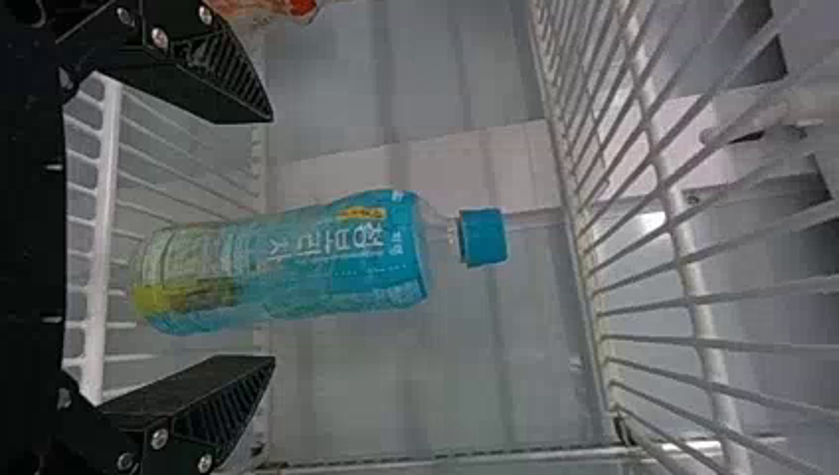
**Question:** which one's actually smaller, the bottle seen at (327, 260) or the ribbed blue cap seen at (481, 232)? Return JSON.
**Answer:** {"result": "ribbed blue cap"}

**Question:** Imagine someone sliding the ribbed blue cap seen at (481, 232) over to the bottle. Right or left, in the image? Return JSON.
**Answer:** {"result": "left"}

